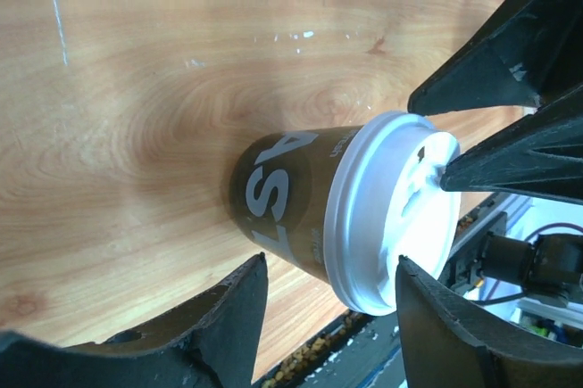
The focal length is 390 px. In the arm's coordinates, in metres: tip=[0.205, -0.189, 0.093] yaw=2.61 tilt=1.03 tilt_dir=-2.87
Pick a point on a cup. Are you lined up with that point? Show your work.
Cup: pixel (342, 204)
Where the gripper would land if it went straight down: (331, 263)
Error right in the picture ≈ -0.001 m
Error up in the picture ≈ 0.023 m
Picture right, in the arm's axes = (cos(yaw), sin(yaw)) = (cos(2.61), sin(2.61)) = (-0.862, 0.507)
Picture up, in the arm's axes = (-sin(yaw), cos(yaw)) = (-0.507, -0.862)
Move = error right × picture right + error up × picture up = -0.001 × (-0.862, 0.507) + 0.023 × (-0.507, -0.862) = (-0.011, -0.020) m
Target = tip + move = (0.205, -0.189) + (-0.011, -0.020) = (0.194, -0.209) m
Length of the move = √((-0.011)² + (-0.020)²) = 0.023 m
Lined up (within 0.02 m)? 0.023 ≥ 0.02, so no
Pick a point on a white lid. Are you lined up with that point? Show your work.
White lid: pixel (395, 222)
Where the gripper would land if it went straight down: (331, 263)
Error right in the picture ≈ 0.015 m
Error up in the picture ≈ 0.016 m
Picture right, in the arm's axes = (cos(yaw), sin(yaw)) = (cos(2.61), sin(2.61)) = (-0.862, 0.507)
Picture up, in the arm's axes = (-sin(yaw), cos(yaw)) = (-0.507, -0.862)
Move = error right × picture right + error up × picture up = 0.015 × (-0.862, 0.507) + 0.016 × (-0.507, -0.862) = (-0.021, -0.006) m
Target = tip + move = (0.205, -0.189) + (-0.021, -0.006) = (0.184, -0.195) m
Length of the move = √((-0.021)² + (-0.006)²) = 0.022 m
Lined up (within 0.02 m)? 0.022 ≥ 0.02, so no
